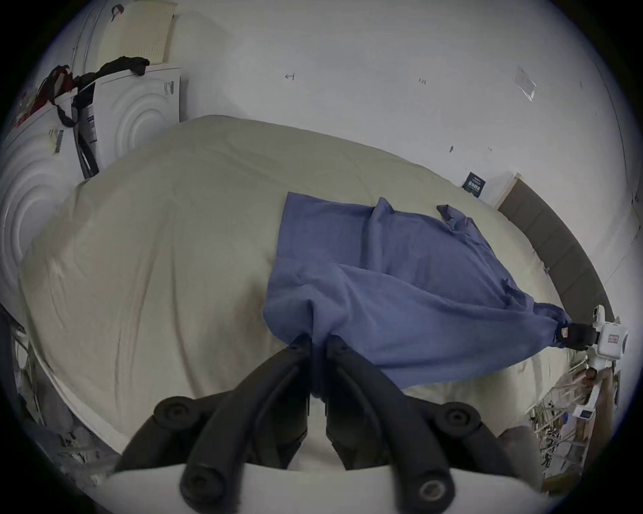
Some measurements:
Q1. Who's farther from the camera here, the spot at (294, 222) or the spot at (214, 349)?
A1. the spot at (294, 222)

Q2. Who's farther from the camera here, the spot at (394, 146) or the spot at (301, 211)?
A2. the spot at (394, 146)

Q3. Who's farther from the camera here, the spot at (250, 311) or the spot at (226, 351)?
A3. the spot at (250, 311)

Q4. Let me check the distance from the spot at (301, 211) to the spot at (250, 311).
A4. 18.3 cm

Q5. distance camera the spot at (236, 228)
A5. 26.3 cm

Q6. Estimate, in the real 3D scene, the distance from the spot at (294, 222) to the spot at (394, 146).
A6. 94.1 cm

